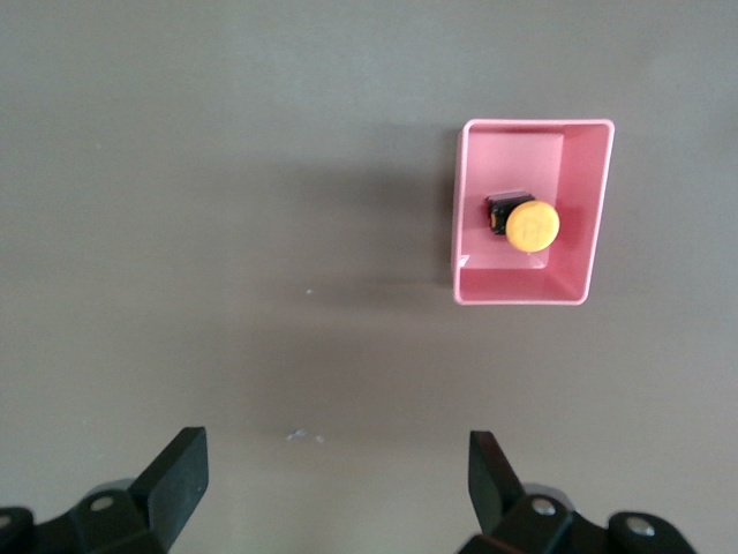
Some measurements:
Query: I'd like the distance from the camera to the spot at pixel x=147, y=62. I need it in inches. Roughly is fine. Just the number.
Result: 15
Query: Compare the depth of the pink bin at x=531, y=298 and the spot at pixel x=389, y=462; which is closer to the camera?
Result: pink bin at x=531, y=298
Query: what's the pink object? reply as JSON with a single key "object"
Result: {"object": "bin"}
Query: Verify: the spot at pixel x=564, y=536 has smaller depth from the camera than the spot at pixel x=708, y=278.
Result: Yes
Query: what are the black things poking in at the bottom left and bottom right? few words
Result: the gripper's fingers
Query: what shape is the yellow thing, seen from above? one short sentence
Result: The yellow thing looks round.
